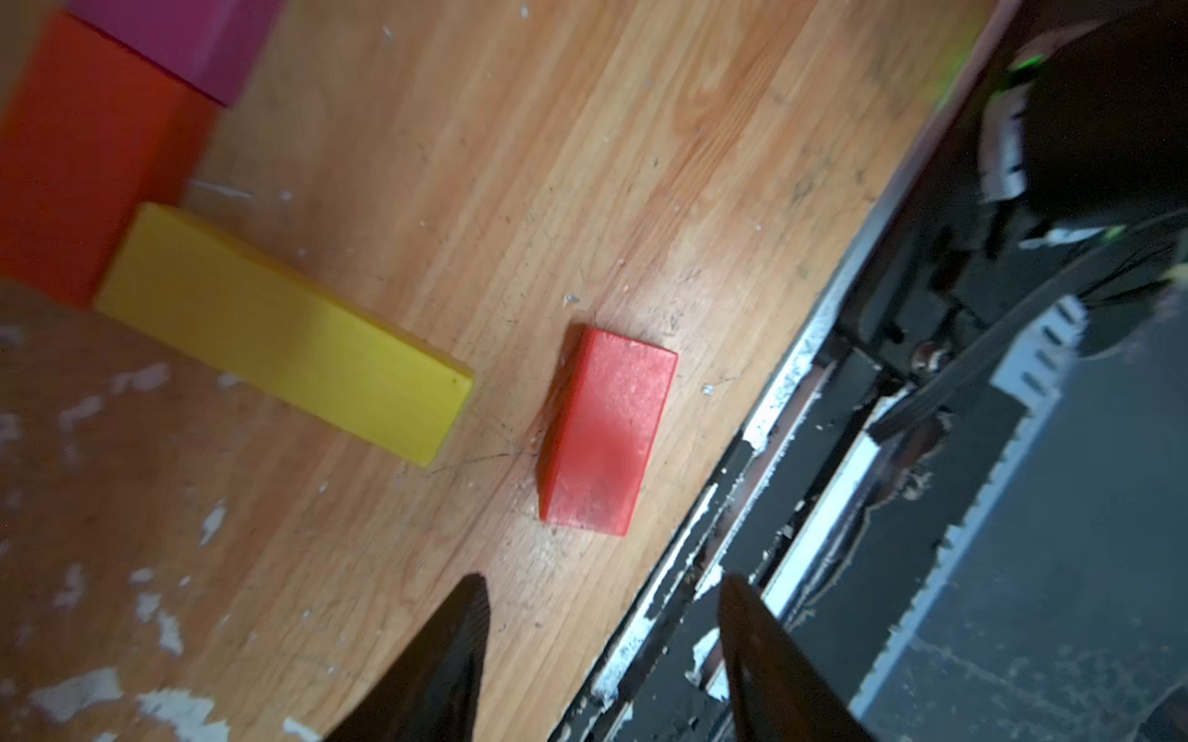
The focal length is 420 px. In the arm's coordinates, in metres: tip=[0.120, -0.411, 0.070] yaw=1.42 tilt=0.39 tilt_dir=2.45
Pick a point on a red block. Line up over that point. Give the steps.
Red block: pixel (608, 421)
Where the gripper would land: (576, 512)
Offset right in the picture ≈ 0.010 m
Offset up in the picture ≈ 0.028 m
Picture right, in the arm's axes = (cos(yaw), sin(yaw)) = (cos(1.42), sin(1.42)) = (0.150, 0.989)
Picture up, in the arm's axes = (-sin(yaw), cos(yaw)) = (-0.989, 0.150)
Move = offset right · picture right + offset up · picture up = 0.010 · (0.150, 0.989) + 0.028 · (-0.989, 0.150) = (-0.026, 0.014) m
Goal = tip + move = (0.120, -0.411) + (-0.026, 0.014) = (0.094, -0.397) m
Length of the move = √((-0.026)² + 0.014²) = 0.030 m
Lined up already (within 0.02 m)? 0.030 ≥ 0.02, so no
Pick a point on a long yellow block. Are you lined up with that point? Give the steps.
Long yellow block: pixel (192, 287)
Where the gripper would land: (576, 512)
Offset right in the picture ≈ -0.098 m
Offset up in the picture ≈ 0.066 m
Picture right, in the arm's axes = (cos(yaw), sin(yaw)) = (cos(1.42), sin(1.42)) = (0.150, 0.989)
Picture up, in the arm's axes = (-sin(yaw), cos(yaw)) = (-0.989, 0.150)
Move = offset right · picture right + offset up · picture up = -0.098 · (0.150, 0.989) + 0.066 · (-0.989, 0.150) = (-0.080, -0.087) m
Goal = tip + move = (0.120, -0.411) + (-0.080, -0.087) = (0.040, -0.498) m
Length of the move = √((-0.080)² + (-0.087)²) = 0.118 m
Lined up (within 0.02 m)? 0.118 ≥ 0.02, so no
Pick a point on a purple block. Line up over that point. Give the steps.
Purple block: pixel (200, 37)
Where the gripper would land: (576, 512)
Offset right in the picture ≈ -0.088 m
Offset up in the picture ≈ 0.120 m
Picture right, in the arm's axes = (cos(yaw), sin(yaw)) = (cos(1.42), sin(1.42)) = (0.150, 0.989)
Picture up, in the arm's axes = (-sin(yaw), cos(yaw)) = (-0.989, 0.150)
Move = offset right · picture right + offset up · picture up = -0.088 · (0.150, 0.989) + 0.120 · (-0.989, 0.150) = (-0.132, -0.069) m
Goal = tip + move = (0.120, -0.411) + (-0.132, -0.069) = (-0.012, -0.480) m
Length of the move = √((-0.132)² + (-0.069)²) = 0.149 m
Lined up already (within 0.02 m)? 0.149 ≥ 0.02, so no
